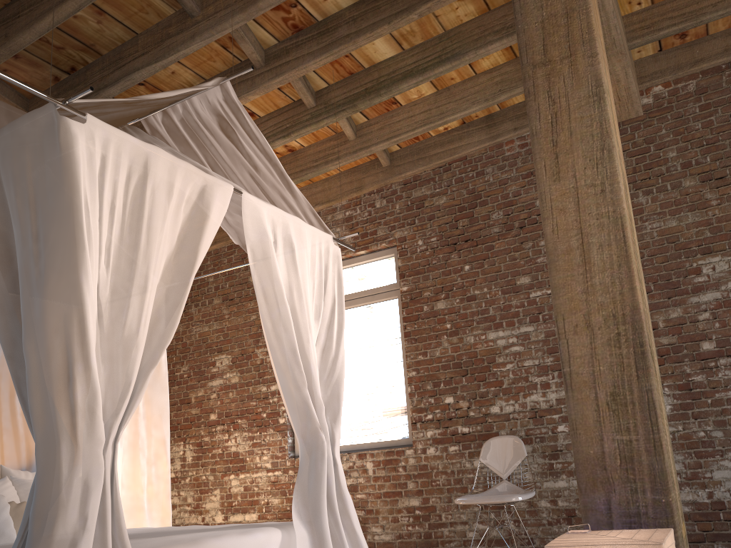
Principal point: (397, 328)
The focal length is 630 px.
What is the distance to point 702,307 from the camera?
14.4ft

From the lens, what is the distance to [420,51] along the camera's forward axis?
14.2ft

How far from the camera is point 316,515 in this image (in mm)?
3180

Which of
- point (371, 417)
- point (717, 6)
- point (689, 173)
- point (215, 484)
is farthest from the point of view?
point (215, 484)

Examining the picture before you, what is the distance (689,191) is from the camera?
14.9 feet

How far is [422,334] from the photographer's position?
5.38 m

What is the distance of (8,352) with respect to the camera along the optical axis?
87.8 inches

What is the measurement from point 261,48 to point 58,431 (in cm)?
305

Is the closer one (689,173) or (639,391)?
(639,391)

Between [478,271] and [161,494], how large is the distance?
293cm

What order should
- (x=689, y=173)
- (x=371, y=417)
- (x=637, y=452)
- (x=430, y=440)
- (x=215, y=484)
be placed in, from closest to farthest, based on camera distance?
1. (x=637, y=452)
2. (x=689, y=173)
3. (x=430, y=440)
4. (x=371, y=417)
5. (x=215, y=484)

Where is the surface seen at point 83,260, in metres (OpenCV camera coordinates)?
(-1.07, -0.23, 2.14)

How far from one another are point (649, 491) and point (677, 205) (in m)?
3.20

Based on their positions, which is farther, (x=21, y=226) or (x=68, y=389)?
(x=21, y=226)

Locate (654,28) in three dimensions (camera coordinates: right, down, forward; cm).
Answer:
(171, -200, 419)

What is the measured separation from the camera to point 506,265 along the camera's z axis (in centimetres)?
512

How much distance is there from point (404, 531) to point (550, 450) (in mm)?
1397

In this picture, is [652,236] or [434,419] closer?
[652,236]

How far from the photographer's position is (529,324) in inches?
195

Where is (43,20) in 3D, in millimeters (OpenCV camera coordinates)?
(-1905, -1657, 3385)

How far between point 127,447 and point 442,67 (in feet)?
11.0

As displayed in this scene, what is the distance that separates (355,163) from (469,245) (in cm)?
142

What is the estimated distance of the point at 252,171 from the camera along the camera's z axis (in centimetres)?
350
